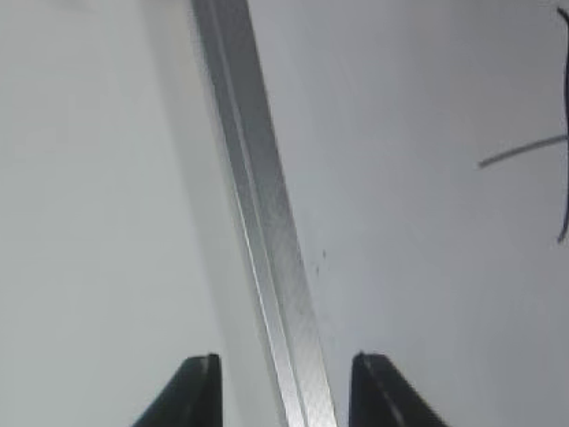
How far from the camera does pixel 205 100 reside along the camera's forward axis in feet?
0.813

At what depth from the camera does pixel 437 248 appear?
265 mm

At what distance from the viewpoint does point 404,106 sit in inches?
9.98

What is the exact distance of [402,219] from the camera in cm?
26.1

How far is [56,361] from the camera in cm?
25.9

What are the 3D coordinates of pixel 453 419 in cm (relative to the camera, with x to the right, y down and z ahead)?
(7.0, 8.6, 28.1)

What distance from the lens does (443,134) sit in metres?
0.257

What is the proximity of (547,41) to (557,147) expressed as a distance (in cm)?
4.0

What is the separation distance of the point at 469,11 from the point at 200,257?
136mm

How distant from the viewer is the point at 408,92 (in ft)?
0.829

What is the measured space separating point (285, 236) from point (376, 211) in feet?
0.120

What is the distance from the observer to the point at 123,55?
0.242m

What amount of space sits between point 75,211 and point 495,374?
7.07 inches

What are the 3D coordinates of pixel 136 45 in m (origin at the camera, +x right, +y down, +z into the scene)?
(-0.053, -0.060, 0.242)

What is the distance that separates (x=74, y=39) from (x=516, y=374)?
21.6 cm

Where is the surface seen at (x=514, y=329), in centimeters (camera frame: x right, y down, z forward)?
(9.4, 4.7, 27.6)

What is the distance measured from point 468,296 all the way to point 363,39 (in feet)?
0.358

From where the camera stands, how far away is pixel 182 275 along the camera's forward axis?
0.259 meters
